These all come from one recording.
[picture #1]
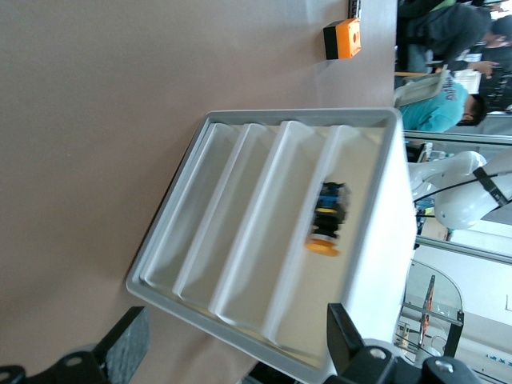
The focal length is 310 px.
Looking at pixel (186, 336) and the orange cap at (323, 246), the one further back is pixel (186, 336).
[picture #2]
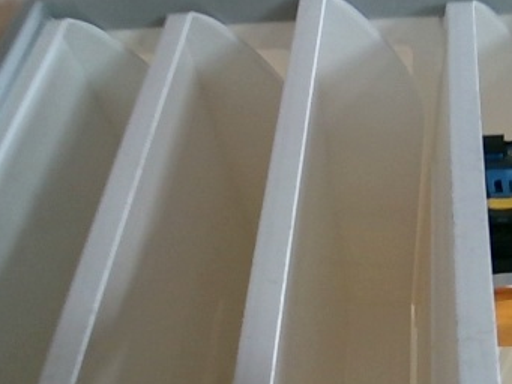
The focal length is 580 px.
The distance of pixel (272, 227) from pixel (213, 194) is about 13 cm.
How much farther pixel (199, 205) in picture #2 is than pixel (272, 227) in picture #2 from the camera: 10 cm.
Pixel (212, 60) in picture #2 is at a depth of 30 cm.
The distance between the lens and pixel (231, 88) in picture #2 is 31 cm.
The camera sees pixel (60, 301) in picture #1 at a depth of 35 cm.
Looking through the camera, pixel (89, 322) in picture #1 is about 39 cm away.
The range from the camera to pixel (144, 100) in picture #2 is 26 cm.
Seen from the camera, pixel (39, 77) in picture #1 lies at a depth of 30 cm.
